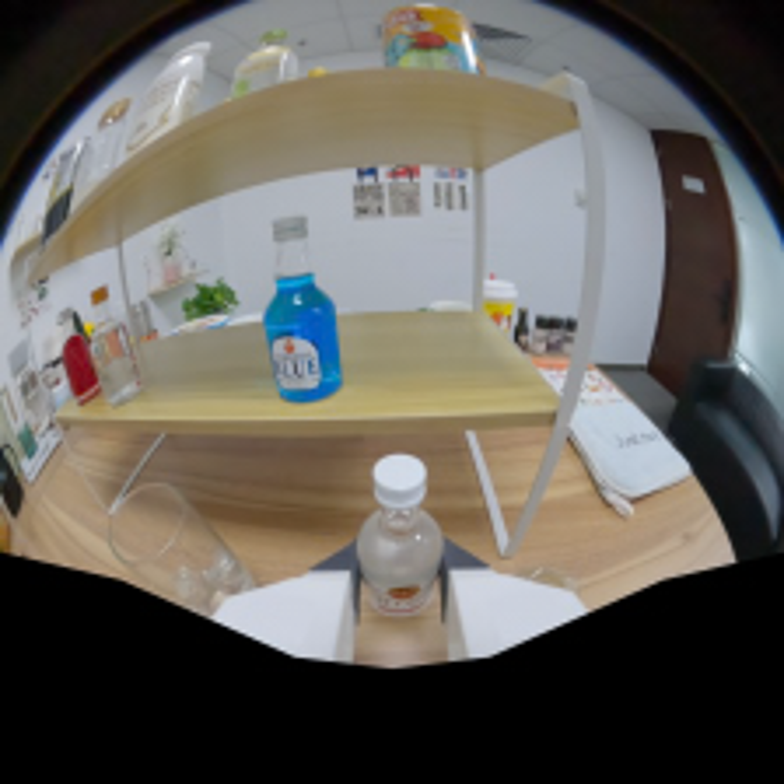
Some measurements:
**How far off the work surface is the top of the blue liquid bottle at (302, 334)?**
25.4 centimeters

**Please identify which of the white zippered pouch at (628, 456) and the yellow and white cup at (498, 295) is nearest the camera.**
the white zippered pouch

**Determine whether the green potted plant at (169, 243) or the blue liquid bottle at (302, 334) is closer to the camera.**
the blue liquid bottle

